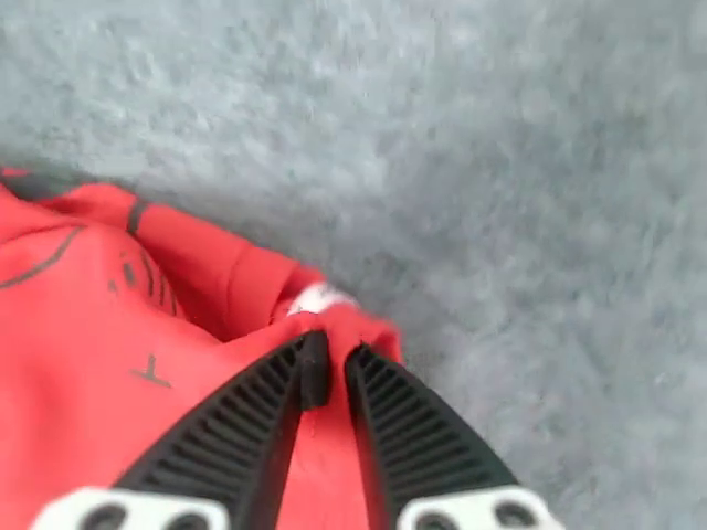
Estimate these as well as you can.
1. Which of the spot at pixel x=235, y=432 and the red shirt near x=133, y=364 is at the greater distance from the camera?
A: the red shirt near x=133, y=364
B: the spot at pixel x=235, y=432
A
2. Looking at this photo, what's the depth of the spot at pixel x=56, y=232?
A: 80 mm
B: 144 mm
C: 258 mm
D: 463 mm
B
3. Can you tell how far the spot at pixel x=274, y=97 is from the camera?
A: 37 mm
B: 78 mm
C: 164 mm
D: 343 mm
C
